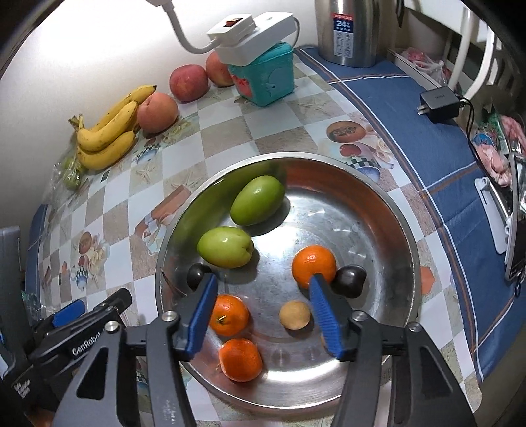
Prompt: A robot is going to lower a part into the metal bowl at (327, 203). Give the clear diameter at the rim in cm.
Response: 22.2 cm.

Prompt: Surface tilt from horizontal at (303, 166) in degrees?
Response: 60 degrees.

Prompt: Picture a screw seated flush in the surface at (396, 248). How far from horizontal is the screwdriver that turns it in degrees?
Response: 30 degrees.

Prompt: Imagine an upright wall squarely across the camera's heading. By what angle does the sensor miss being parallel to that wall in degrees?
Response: 65 degrees.

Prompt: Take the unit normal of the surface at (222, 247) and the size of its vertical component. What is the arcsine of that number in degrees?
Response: 75 degrees.

